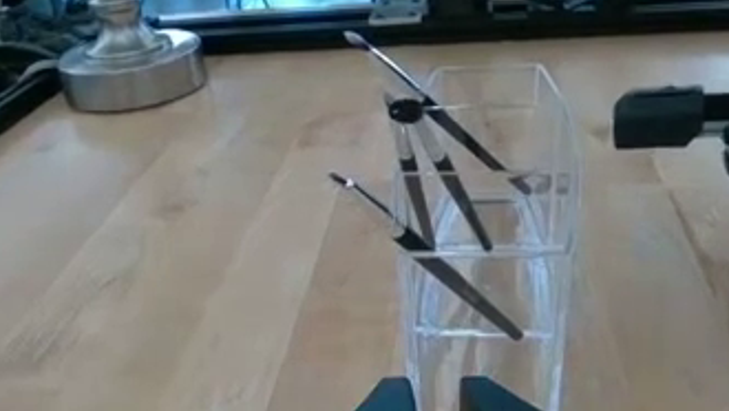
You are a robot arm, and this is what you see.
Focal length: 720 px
Out of the spot at pixel column 272, row 184 and the spot at pixel column 571, row 405, the one further from the camera is the spot at pixel column 272, row 184.
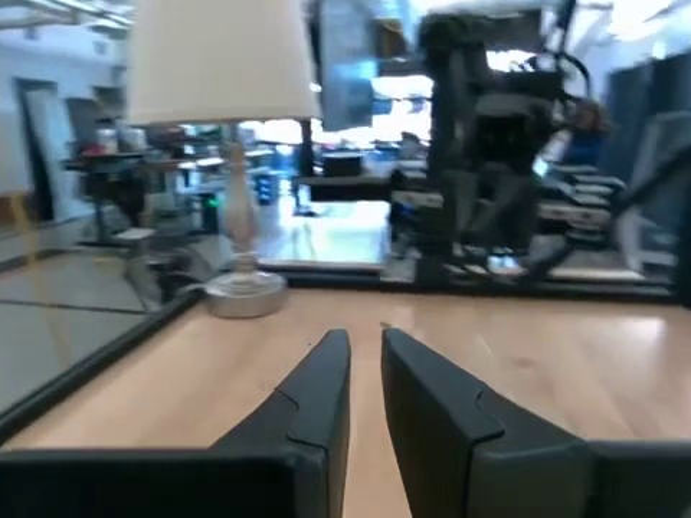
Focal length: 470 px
Out of the spot at pixel column 68, row 89 and the spot at pixel column 232, row 442, the one further from the camera is the spot at pixel column 68, row 89.
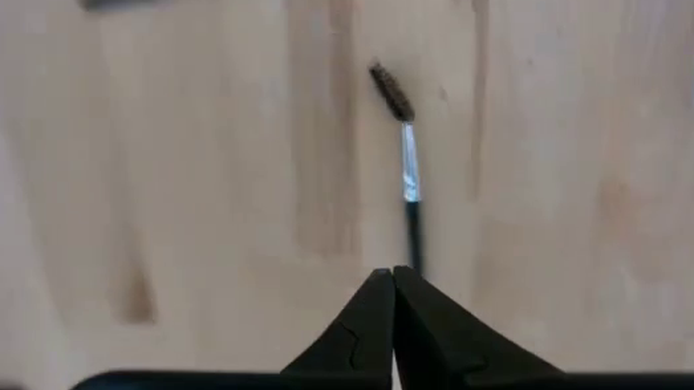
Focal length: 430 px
Out of the spot at pixel column 458, row 329 and the spot at pixel column 208, row 287, the one further from the camera is the spot at pixel column 208, row 287.
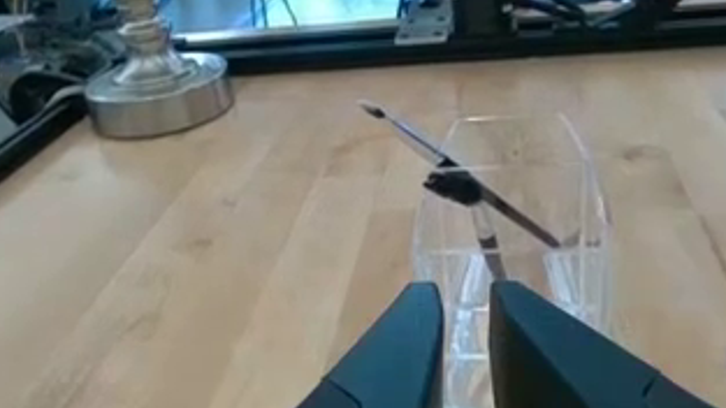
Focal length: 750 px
Out of the spot at pixel column 356, row 286 and the spot at pixel column 664, row 56, the one further from the camera is the spot at pixel column 664, row 56.
